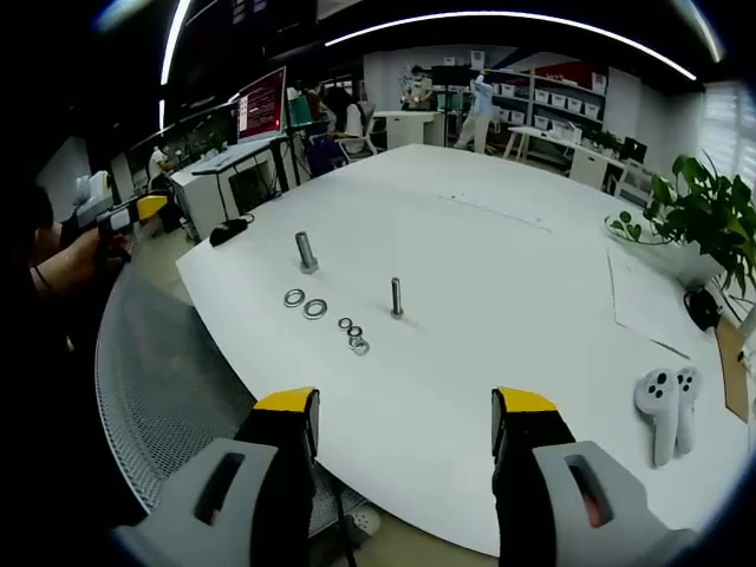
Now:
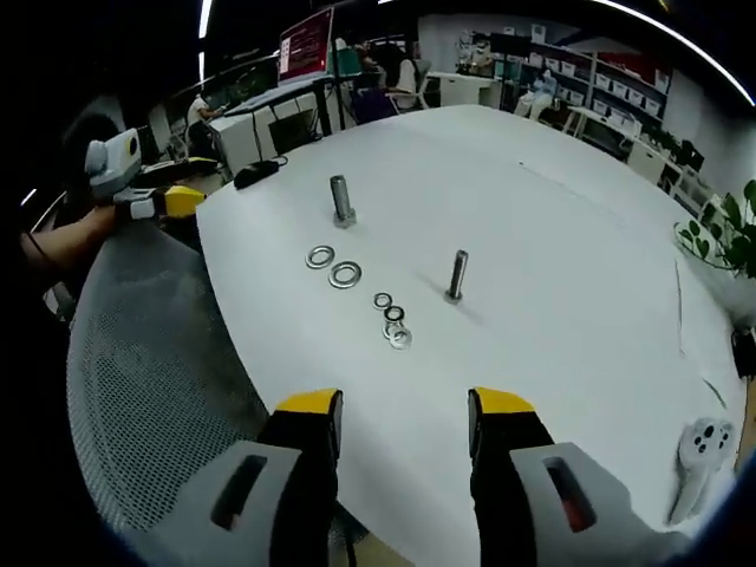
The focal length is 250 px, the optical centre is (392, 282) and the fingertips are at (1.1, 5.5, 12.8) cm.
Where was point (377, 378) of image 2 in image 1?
[347, 378]
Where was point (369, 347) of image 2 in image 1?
[337, 358]
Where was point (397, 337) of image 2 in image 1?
[358, 347]
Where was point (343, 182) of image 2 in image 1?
[305, 237]
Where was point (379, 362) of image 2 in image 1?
[346, 366]
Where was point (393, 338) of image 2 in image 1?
[355, 348]
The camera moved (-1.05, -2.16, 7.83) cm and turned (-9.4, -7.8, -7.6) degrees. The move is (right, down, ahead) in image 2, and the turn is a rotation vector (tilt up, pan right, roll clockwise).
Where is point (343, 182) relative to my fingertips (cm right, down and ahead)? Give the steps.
In image 1: (305, 237)
Lens distortion: small
Corrected for the turn = (305, 237) rotated by (9.4, 7.8, 7.6) degrees = (348, 186)
Shift in x = 348 - 343 = 5 px, too small to triangulate
Estimated depth ≈ 27.5 cm
Right of the camera ≈ -5.9 cm
Down from the camera ≈ -11.8 cm
From the fingertips = (right, down, depth) - fingertips = (-5.9, -11.8, 27.5) - (1.1, 5.5, 12.8) = (-7.0, -17.3, 14.7) cm
Between the fingers? no
